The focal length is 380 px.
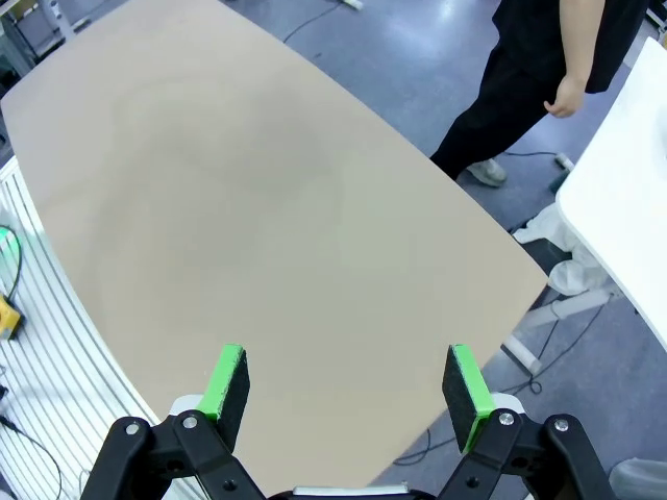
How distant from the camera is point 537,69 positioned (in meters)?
0.758

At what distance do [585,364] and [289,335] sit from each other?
1.534 metres

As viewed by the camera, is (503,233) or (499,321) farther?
(503,233)

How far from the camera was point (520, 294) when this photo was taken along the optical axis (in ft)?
1.838

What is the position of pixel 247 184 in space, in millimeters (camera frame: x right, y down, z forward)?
(-141, -120, 589)

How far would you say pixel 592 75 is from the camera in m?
0.727

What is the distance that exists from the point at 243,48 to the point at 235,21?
0.110m

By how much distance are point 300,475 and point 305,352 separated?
17.8cm

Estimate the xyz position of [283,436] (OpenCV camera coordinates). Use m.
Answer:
(-0.071, 0.245, 0.479)

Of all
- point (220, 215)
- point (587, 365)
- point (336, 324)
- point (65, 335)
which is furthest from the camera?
point (587, 365)

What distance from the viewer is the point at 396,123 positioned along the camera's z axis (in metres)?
1.721

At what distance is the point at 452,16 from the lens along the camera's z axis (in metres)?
2.047

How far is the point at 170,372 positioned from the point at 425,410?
0.372 meters

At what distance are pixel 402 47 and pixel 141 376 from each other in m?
2.086

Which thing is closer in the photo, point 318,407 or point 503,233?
point 318,407

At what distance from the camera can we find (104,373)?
614 millimetres

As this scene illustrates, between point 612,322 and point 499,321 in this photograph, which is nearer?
point 499,321

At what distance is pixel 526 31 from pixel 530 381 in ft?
4.282

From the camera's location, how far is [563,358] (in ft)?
4.631

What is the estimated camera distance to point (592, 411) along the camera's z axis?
133.9cm

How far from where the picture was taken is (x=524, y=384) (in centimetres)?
137.4

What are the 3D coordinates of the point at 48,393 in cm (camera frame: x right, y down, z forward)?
(-59.8, 27.9, 58.8)

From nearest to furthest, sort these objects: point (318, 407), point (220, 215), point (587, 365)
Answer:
point (318, 407)
point (220, 215)
point (587, 365)
